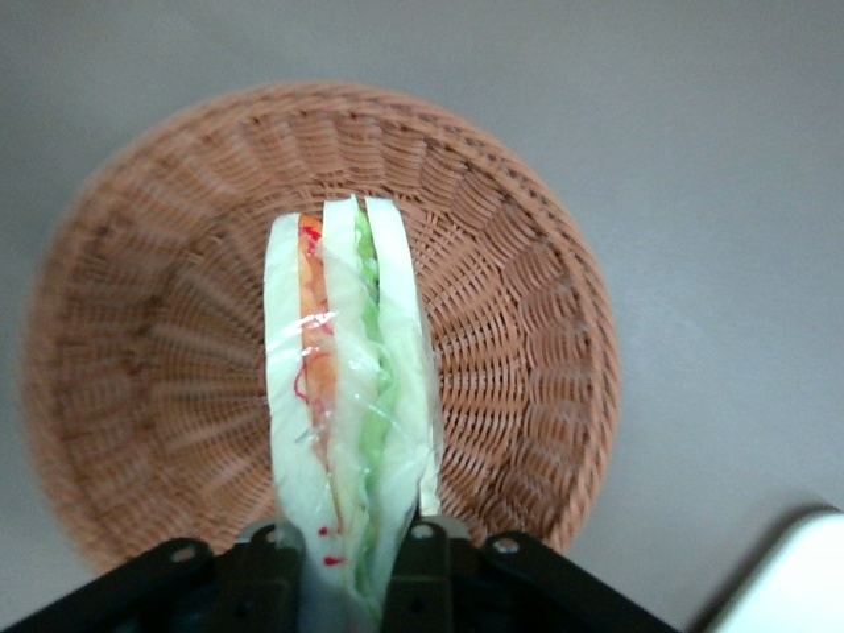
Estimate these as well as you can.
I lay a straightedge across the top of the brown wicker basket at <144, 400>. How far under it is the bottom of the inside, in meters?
0.045 metres
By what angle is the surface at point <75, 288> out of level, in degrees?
53°
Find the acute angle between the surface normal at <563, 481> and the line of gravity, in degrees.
63°
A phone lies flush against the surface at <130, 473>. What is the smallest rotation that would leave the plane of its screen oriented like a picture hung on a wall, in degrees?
26°
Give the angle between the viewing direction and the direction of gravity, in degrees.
5°
